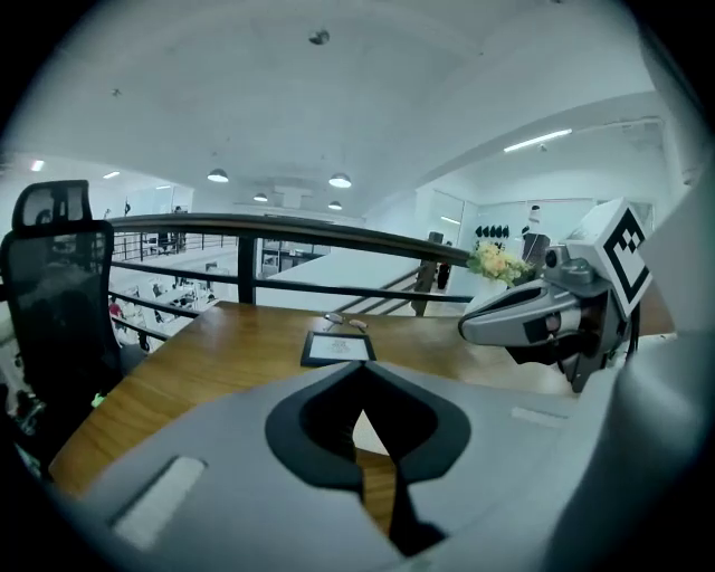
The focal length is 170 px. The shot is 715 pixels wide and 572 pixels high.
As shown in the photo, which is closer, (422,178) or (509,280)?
(509,280)

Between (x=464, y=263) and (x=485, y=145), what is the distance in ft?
5.023

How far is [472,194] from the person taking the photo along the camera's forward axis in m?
3.067

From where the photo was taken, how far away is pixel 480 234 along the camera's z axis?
10.678 feet

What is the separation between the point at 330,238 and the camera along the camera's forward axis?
557mm

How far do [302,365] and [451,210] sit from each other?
13.559 feet

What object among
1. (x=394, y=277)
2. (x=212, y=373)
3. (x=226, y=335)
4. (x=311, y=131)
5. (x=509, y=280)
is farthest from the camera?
(x=311, y=131)

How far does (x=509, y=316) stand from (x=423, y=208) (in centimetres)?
343.9

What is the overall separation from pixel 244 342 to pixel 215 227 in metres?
0.435

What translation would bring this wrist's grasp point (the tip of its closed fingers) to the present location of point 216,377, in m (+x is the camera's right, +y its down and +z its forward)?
(-0.248, 0.107, 0.098)

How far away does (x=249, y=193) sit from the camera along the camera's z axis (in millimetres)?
4779

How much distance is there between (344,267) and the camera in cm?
215.9

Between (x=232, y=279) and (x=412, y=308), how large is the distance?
229.2cm

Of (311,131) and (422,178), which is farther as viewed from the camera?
(311,131)

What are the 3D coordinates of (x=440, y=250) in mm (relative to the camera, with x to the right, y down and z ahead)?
(333, -126, 644)

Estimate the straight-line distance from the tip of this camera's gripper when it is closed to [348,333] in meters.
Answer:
0.323

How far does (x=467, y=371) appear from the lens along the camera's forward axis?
326mm

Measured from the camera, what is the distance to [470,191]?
299.7cm

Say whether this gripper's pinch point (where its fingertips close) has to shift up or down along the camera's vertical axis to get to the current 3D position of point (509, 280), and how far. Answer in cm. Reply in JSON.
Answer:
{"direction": "up", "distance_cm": 5.5}

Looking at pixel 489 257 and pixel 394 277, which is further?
pixel 394 277

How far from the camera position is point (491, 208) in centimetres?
299.0

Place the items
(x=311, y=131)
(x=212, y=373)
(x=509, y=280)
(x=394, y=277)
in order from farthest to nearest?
(x=311, y=131) > (x=394, y=277) > (x=509, y=280) > (x=212, y=373)

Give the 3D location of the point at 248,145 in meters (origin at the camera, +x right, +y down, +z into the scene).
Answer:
(-2.690, -3.301, 2.969)

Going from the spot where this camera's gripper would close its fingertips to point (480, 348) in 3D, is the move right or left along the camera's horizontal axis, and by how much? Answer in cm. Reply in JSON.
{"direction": "right", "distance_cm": 36.4}

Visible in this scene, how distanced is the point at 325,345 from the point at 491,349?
490 mm

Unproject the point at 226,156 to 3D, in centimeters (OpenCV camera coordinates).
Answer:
(-354.3, -332.0, 314.5)

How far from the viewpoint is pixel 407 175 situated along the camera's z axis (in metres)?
2.744
